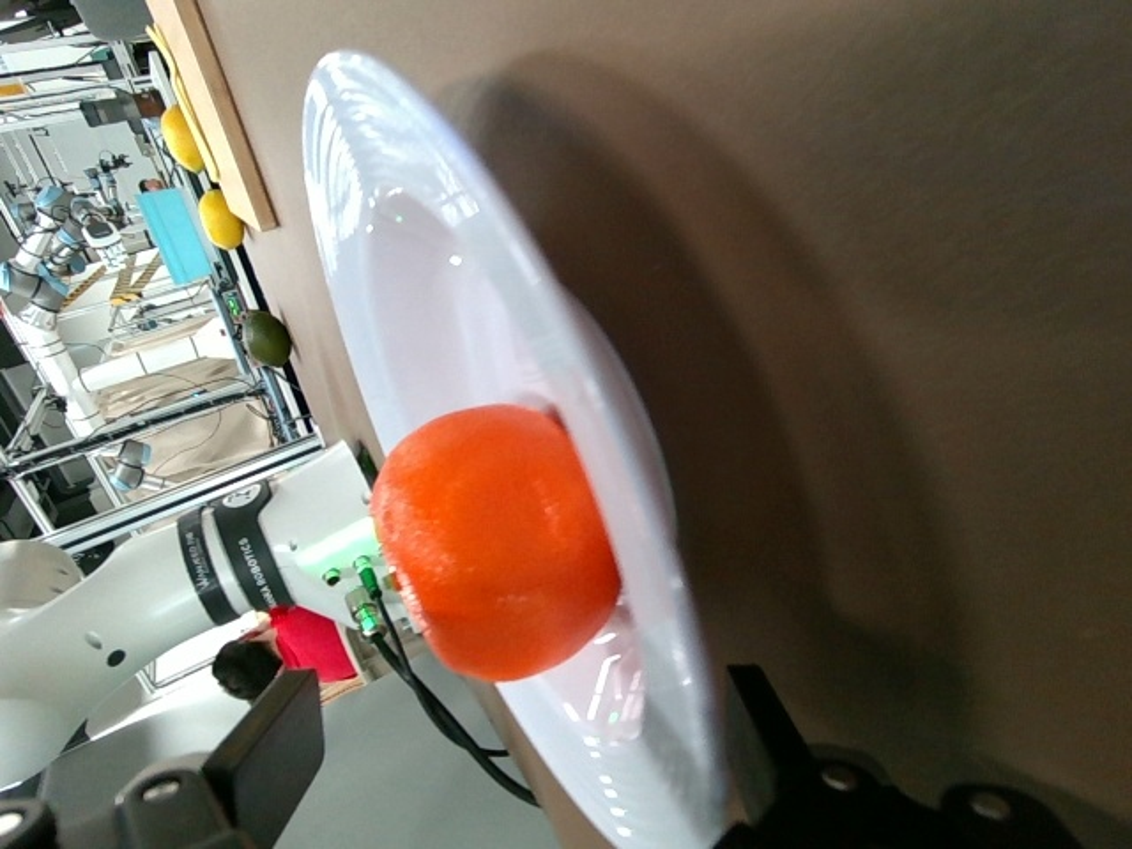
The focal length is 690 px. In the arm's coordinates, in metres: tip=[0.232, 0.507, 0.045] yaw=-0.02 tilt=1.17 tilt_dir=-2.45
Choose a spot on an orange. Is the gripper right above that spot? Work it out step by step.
Orange: pixel (489, 526)
Going straight down, the gripper lands at: (570, 651)
Error right in the picture: about -0.025 m
Error up in the picture: about 0.029 m
Picture right, in the arm's axes = (cos(yaw), sin(yaw)) = (cos(-0.02), sin(-0.02)) = (1.000, -0.020)
Picture up, in the arm's axes = (-sin(yaw), cos(yaw)) = (0.020, 1.000)
Move = error right * picture right + error up * picture up = -0.025 * (1.000, -0.020) + 0.029 * (0.020, 1.000) = (-0.024, 0.030) m
Goal = tip + move = (0.232, 0.507) + (-0.024, 0.030) = (0.208, 0.537) m
Distance to move = sqrt((-0.024)^2 + 0.030^2) = 0.038 m
Lined up (within 0.02 m)? 0.038 >= 0.02, so no
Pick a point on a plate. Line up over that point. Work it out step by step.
Plate: pixel (457, 319)
Going straight down, the gripper lands at: (570, 651)
Error right in the picture: about -0.102 m
Error up in the picture: about 0.032 m
Picture right, in the arm's axes = (cos(yaw), sin(yaw)) = (cos(-0.02), sin(-0.02)) = (1.000, -0.020)
Picture up, in the arm's axes = (-sin(yaw), cos(yaw)) = (0.020, 1.000)
Move = error right * picture right + error up * picture up = -0.102 * (1.000, -0.020) + 0.032 * (0.020, 1.000) = (-0.101, 0.034) m
Goal = tip + move = (0.232, 0.507) + (-0.101, 0.034) = (0.131, 0.541) m
Distance to move = sqrt((-0.101)^2 + 0.034^2) = 0.107 m
Already lined up (within 0.02 m)? 0.107 >= 0.02, so no
